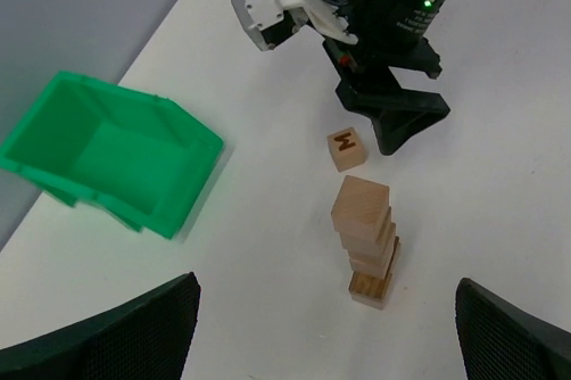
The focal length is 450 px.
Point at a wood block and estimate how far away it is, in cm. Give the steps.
Location: (360, 209)
Edge pixels: (351, 236), (369, 181)
Size in the image = √((369 − 351)² + (236 − 181)²) = 58 px
Real size ≈ 3.9 cm
Distance from the camera = focal length × real size ÷ size in the image = 450 × 3.9 ÷ 58 = 30.3 cm
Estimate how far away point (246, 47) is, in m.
0.557
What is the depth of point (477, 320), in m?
0.124
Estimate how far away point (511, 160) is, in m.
0.468
